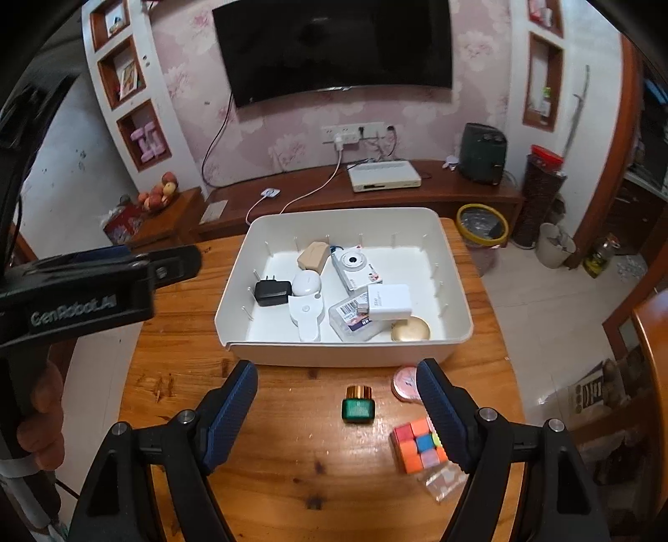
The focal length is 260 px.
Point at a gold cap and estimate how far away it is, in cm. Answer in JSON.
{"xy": [409, 330], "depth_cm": 33.4}
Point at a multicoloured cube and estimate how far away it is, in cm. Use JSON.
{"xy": [416, 441], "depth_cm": 22.0}
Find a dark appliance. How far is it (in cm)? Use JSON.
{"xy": [483, 144], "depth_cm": 91.4}
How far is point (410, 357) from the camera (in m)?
0.284
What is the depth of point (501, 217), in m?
1.000
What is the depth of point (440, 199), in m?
1.043
